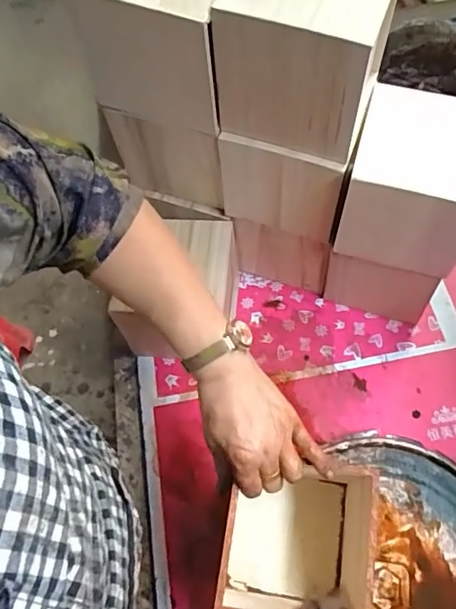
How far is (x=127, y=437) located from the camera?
0.637 meters

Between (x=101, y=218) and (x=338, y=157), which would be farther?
(x=338, y=157)

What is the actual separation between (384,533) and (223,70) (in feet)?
1.585

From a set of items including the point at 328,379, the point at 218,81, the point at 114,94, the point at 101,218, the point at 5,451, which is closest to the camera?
the point at 5,451

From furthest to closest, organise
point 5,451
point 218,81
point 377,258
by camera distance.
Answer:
1. point 377,258
2. point 218,81
3. point 5,451

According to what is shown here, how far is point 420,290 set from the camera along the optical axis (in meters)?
0.584

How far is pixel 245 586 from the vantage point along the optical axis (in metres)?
0.518

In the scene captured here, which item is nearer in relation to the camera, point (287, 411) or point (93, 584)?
point (93, 584)

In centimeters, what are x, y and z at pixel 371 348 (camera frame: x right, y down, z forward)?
(18.3, 5.6, 65.1)

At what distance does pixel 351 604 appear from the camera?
395mm

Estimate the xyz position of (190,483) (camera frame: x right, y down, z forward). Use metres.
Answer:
(-0.041, 0.200, 0.588)

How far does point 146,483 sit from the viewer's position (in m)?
0.607

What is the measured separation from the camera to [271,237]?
61.4 centimetres

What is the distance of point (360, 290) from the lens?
0.638 metres

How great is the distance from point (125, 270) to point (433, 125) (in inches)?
13.64

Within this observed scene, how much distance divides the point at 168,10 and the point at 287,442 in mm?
357

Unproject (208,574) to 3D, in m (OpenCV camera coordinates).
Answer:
(-0.019, 0.283, 0.550)

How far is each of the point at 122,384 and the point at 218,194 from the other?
0.886 ft

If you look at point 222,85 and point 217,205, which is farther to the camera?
point 217,205

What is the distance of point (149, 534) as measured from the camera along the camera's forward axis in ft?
1.901

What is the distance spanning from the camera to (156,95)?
0.465 meters

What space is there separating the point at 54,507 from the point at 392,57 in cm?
83.3

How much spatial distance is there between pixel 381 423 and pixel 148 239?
0.377m
